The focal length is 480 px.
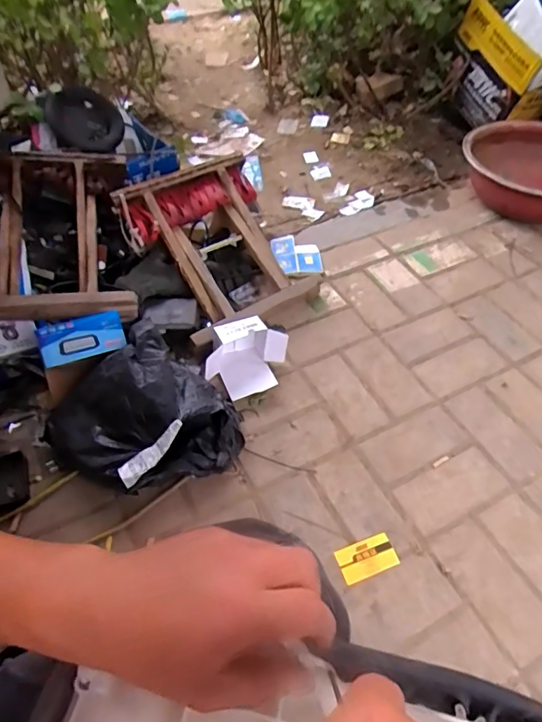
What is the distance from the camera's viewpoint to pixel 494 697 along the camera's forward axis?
10.62 inches

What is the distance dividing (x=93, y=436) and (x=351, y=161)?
1189mm

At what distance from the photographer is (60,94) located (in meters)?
1.193

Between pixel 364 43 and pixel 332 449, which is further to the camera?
pixel 364 43

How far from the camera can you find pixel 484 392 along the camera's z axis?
0.930 meters

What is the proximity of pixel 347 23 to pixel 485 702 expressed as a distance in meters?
1.828

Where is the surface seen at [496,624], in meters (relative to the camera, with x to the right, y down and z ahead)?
(0.316, 0.370, 0.677)

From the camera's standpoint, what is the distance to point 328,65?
159.8 cm

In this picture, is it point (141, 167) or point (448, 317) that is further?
point (141, 167)

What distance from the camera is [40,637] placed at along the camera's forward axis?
0.806 ft

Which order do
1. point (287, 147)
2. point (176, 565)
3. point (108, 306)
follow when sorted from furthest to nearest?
1. point (287, 147)
2. point (108, 306)
3. point (176, 565)

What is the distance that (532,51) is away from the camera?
1.272 metres

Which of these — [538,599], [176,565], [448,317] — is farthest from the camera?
[448,317]

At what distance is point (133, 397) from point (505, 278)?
0.896 m

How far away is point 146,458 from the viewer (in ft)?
2.535

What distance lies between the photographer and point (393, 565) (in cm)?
73.0

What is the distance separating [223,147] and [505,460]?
53.60 inches

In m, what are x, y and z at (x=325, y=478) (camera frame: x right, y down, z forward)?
(0.093, 0.201, 0.825)

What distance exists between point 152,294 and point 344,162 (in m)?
0.856

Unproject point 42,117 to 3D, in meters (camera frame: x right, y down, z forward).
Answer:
(-0.594, -0.635, 1.254)

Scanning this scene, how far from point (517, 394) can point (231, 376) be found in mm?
555

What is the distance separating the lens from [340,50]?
1.600 m

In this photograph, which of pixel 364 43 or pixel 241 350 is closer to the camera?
pixel 241 350
